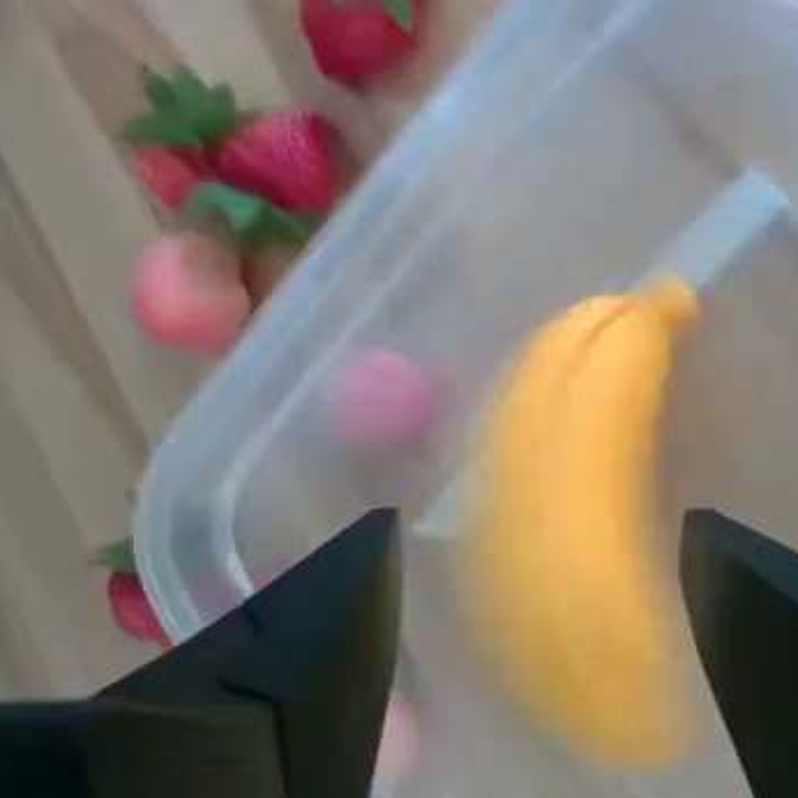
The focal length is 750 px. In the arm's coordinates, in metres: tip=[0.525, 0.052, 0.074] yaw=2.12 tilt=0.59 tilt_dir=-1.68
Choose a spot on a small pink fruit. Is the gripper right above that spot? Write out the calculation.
Small pink fruit: pixel (194, 303)
Going straight down, the gripper lands at: (644, 512)
Gap right in the image ≈ -0.124 m
Gap up in the image ≈ 0.048 m
Image right, in the arm's axes = (cos(yaw), sin(yaw)) = (cos(2.12), sin(2.12)) = (-0.522, 0.853)
Image up, in the arm's axes = (-sin(yaw), cos(yaw)) = (-0.853, -0.522)
Move = gap right × image right + gap up × image up = -0.124 × (-0.522, 0.853) + 0.048 × (-0.853, -0.522) = (0.024, -0.131) m
Target = tip + move = (0.525, 0.052) + (0.024, -0.131) = (0.549, -0.079) m
Distance to move = √(0.024² + (-0.131)²) = 0.133 m
Lined up (within 0.02 m)? 0.133 ≥ 0.02, so no
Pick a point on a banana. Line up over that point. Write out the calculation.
Banana: pixel (568, 586)
Going straight down, the gripper lands at: (644, 512)
Gap right in the image ≈ -0.013 m
Gap up in the image ≈ -0.014 m
Image right, in the arm's axes = (cos(yaw), sin(yaw)) = (cos(2.12), sin(2.12)) = (-0.522, 0.853)
Image up, in the arm's axes = (-sin(yaw), cos(yaw)) = (-0.853, -0.522)
Move = gap right × image right + gap up × image up = -0.013 × (-0.522, 0.853) + (-0.014) × (-0.853, -0.522) = (0.019, -0.004) m
Target = tip + move = (0.525, 0.052) + (0.019, -0.004) = (0.544, 0.048) m
Distance to move = √(0.019² + (-0.004)²) = 0.019 m
Lined up before moving (within 0.02 m)? 0.019 < 0.02, so yes
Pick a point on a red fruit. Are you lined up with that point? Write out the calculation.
Red fruit: pixel (275, 157)
Going straight down, the gripper lands at: (644, 512)
Gap right in the image ≈ -0.095 m
Gap up in the image ≈ 0.083 m
Image right, in the arm's axes = (cos(yaw), sin(yaw)) = (cos(2.12), sin(2.12)) = (-0.522, 0.853)
Image up, in the arm's axes = (-sin(yaw), cos(yaw)) = (-0.853, -0.522)
Move = gap right × image right + gap up × image up = -0.095 × (-0.522, 0.853) + 0.083 × (-0.853, -0.522) = (-0.021, -0.124) m
Target = tip + move = (0.525, 0.052) + (-0.021, -0.124) = (0.504, -0.072) m
Distance to move = √((-0.021)² + (-0.124)²) = 0.126 m
Lined up (within 0.02 m)? 0.126 ≥ 0.02, so no
